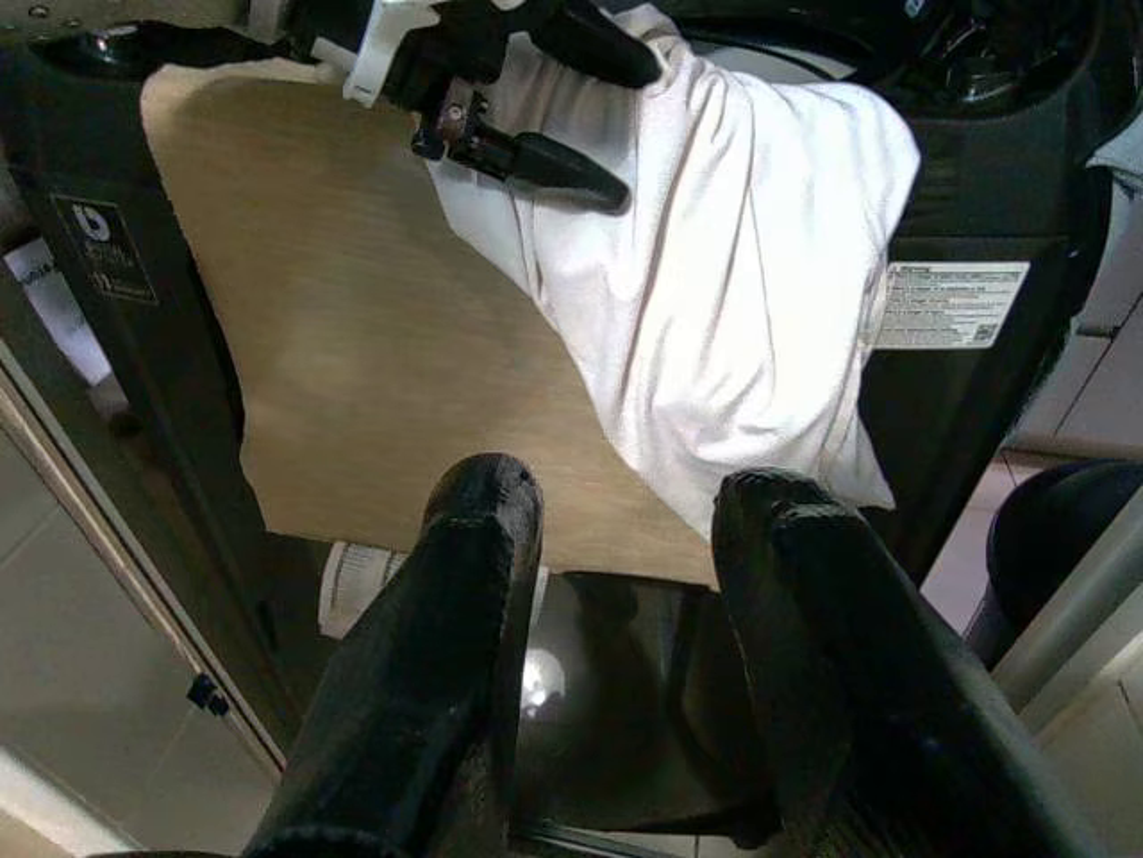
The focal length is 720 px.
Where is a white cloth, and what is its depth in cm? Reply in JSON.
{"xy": [717, 311], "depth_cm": 29.7}
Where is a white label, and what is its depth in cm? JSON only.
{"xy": [947, 304], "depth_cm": 32.6}
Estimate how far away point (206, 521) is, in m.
0.55
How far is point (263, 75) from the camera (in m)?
0.31
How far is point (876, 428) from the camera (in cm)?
37.0
